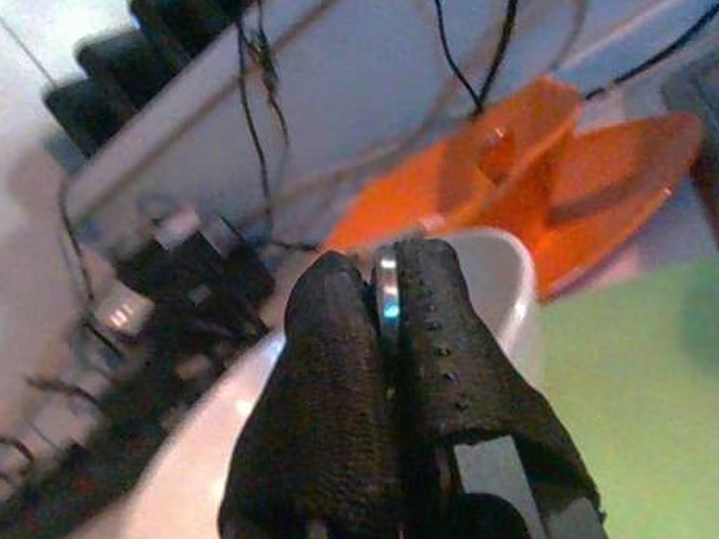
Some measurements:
depth at the surface at 674,484 (cm) = 17.5
real distance the surface at 121,462 to the thin metal utensil at 386,293 (cm) = 44.6
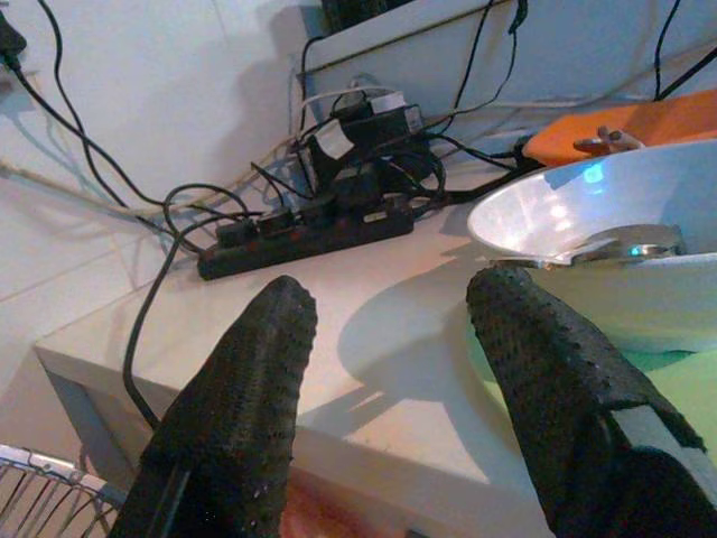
depth at the white bowl at 583,213 (cm) = 26.0
real distance the surface at 105,485 to the white bowl at 583,213 (cm) = 31.0
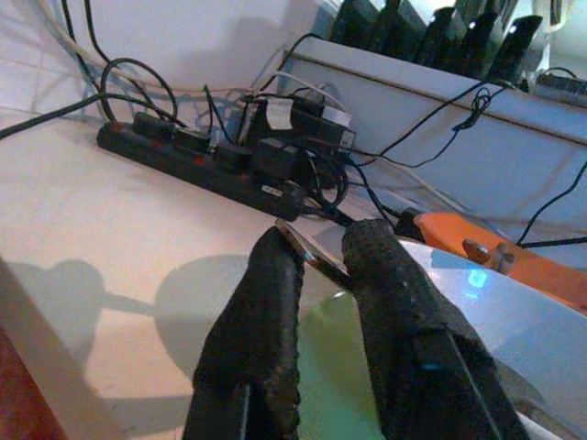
depth at the spoon handle at 312,252 (cm) = 9.0
real distance the surface at 577,333 to the spoon handle at 312,252 (cm) = 21.0
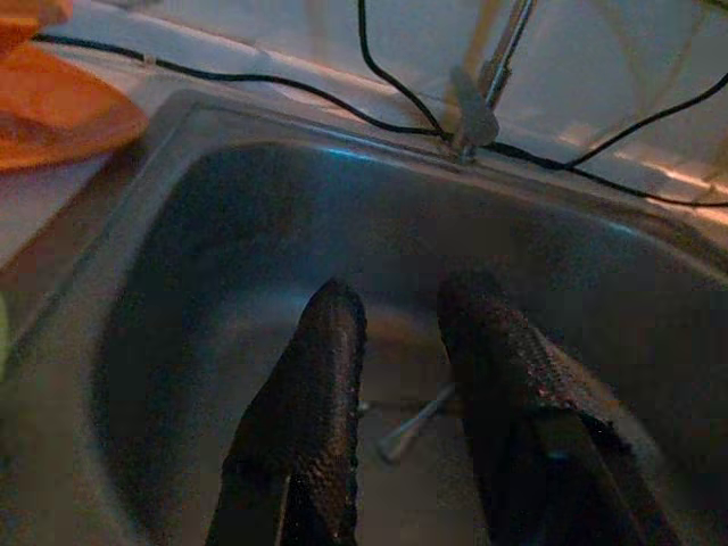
depth at the small metal utensil at 415,422 (cm) = 39.6
real distance the surface at 18,117 to the surface at 411,438 (cm) = 34.3
